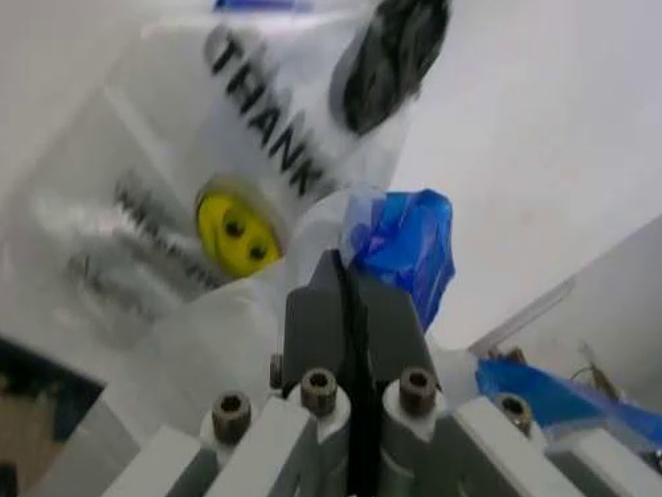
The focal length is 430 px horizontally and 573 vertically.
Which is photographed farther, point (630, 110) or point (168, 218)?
point (630, 110)

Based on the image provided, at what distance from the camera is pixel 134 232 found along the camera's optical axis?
0.39 m

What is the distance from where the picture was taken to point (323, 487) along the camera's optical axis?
0.279ft

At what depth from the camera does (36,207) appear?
0.36 m

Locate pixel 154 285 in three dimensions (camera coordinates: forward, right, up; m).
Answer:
(0.421, -0.178, -0.028)

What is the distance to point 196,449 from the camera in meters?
0.07

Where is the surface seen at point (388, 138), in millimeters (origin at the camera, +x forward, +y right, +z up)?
(434, 56, 81)

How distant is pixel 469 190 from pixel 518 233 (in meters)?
0.13

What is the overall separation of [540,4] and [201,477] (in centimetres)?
48.4

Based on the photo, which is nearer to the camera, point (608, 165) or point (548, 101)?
point (548, 101)

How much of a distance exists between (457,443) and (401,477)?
0.02 m

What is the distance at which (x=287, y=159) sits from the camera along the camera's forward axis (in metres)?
0.40

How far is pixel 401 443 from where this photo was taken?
0.278 ft

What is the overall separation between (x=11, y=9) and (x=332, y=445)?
383 mm

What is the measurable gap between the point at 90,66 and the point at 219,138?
0.12m

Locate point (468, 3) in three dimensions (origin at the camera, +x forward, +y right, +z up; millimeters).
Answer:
(422, 129, 173)

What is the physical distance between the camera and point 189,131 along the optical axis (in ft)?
1.22

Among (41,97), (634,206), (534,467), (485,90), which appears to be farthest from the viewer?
(634,206)

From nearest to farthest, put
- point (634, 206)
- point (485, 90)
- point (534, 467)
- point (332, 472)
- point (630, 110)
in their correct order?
point (534, 467), point (332, 472), point (485, 90), point (630, 110), point (634, 206)

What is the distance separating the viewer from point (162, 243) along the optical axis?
40.3 cm

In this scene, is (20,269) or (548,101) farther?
(548,101)

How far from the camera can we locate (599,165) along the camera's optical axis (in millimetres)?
598

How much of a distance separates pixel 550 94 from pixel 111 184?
474mm
